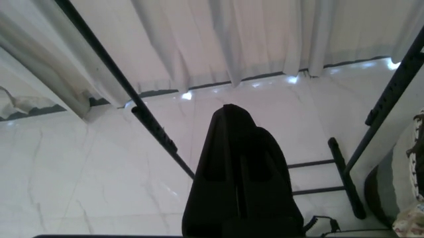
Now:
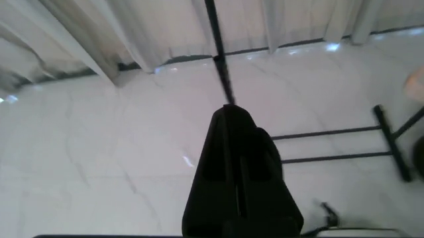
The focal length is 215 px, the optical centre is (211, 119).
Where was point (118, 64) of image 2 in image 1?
[89, 99]
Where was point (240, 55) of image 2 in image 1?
[206, 88]
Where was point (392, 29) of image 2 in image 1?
[345, 62]
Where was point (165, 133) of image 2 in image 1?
[128, 169]
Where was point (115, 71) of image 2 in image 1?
[86, 106]
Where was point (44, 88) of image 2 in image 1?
[16, 124]
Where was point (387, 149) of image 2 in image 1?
[341, 184]
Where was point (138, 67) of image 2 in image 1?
[108, 102]
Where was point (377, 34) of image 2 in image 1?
[332, 66]
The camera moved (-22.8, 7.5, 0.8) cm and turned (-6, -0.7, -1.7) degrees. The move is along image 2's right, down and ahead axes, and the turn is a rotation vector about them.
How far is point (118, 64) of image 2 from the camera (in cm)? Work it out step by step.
In image 1: (89, 99)
Lens distortion: small
With the camera's turn undone = (89, 99) rotated by (6, 0.7, 1.7) degrees = (91, 73)
Parallax in x = 91 - 118 = -27 px
Pixels from centre = 91 - 211 = -120 px
Depth = (focal length * move right - pixels from centre * move ahead) / parallax = (215 * (-22.8) - (-120) * 0.8) / (-27) = (-4902 - (-96)) / (-27) = -4806 / (-27) = 178.0 cm
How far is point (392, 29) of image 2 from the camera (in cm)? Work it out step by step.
In image 1: (345, 62)
Lens distortion: small
With the camera's turn undone = (345, 62) rotated by (6, 0.7, 1.7) degrees = (355, 41)
Parallax in x = 355 - 392 = -37 px
Pixels from centre = 355 - 211 = 144 px
Depth = (focal length * move right - pixels from centre * move ahead) / parallax = (215 * (-22.8) - 144 * 0.8) / (-37) = (-4902 - 115.2) / (-37) = -5017.2 / (-37) = 135.6 cm
